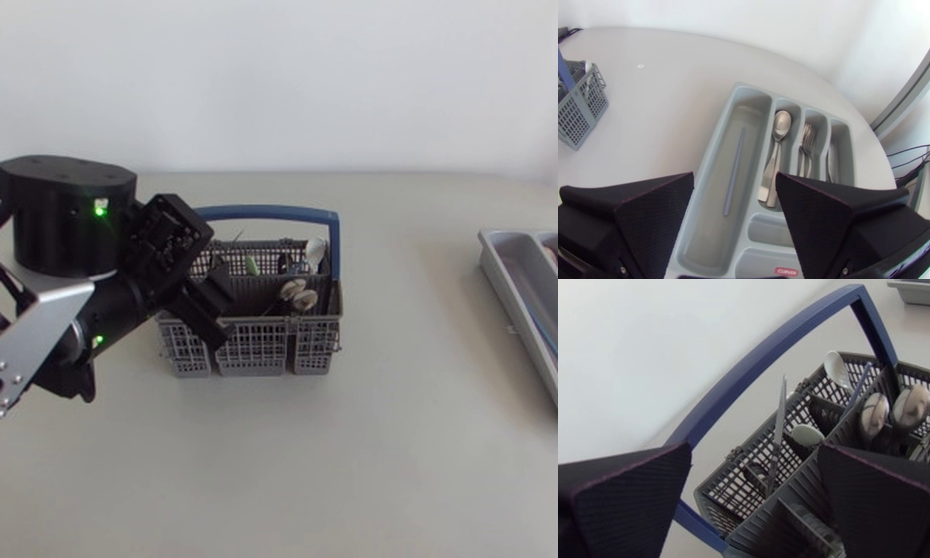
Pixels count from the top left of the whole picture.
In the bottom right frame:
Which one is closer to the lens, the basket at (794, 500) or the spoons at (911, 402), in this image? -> spoons
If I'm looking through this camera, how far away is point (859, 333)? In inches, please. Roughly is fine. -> 19
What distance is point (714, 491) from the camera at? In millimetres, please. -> 265
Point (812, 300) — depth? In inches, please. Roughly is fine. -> 28
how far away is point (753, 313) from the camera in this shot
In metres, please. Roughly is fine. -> 0.68
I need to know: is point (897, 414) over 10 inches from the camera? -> no
